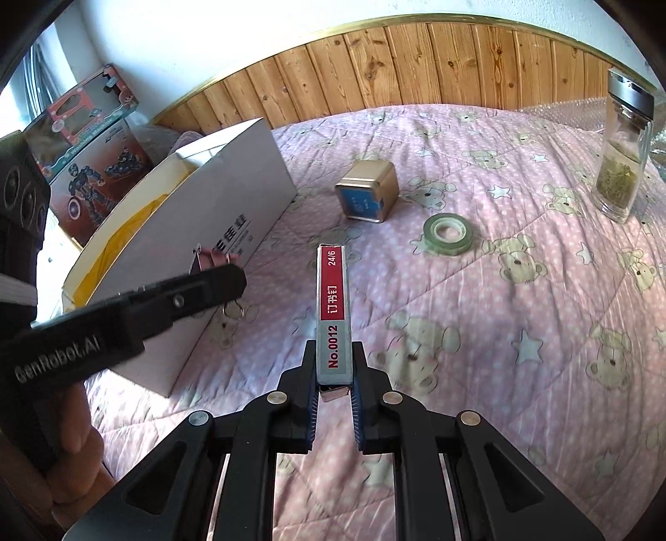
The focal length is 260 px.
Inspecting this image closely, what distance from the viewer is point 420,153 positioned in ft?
1.047

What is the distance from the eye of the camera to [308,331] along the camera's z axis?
203 mm

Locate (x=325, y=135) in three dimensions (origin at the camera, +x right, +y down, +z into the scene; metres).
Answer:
(-0.016, -0.296, 0.459)

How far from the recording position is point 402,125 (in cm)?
39.8

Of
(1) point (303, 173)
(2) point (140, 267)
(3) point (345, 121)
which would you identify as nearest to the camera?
(2) point (140, 267)

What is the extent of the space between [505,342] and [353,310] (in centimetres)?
12.1

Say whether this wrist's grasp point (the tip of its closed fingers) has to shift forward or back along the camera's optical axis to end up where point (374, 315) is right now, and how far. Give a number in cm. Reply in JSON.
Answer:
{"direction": "forward", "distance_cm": 6.5}

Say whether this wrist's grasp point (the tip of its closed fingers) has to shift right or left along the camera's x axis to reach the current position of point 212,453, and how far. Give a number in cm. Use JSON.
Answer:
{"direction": "left", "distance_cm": 3.9}

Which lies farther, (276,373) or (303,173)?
(303,173)

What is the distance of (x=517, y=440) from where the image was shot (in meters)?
0.106

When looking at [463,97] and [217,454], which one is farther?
[463,97]

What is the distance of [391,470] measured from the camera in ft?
0.406

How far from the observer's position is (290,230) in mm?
292

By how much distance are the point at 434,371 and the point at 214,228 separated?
0.225 m

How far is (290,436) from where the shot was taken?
65mm

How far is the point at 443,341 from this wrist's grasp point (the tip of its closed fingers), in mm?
85

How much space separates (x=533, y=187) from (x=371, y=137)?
11.05 inches

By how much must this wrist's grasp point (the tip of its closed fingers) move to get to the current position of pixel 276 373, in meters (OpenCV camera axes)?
(-0.045, 0.035, 0.058)

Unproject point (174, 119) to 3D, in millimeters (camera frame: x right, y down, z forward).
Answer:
(-560, -575, 637)

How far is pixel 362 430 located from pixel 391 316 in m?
0.128

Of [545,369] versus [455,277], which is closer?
[545,369]

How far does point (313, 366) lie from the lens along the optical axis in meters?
0.097

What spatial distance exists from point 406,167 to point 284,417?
322 mm

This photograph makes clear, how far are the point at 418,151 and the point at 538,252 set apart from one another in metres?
0.229

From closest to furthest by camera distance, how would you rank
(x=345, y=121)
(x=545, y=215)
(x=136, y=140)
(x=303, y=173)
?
(x=545, y=215), (x=303, y=173), (x=345, y=121), (x=136, y=140)

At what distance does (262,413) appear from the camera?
0.069 meters

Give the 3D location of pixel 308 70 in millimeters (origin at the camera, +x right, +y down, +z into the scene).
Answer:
(-57, -497, 449)
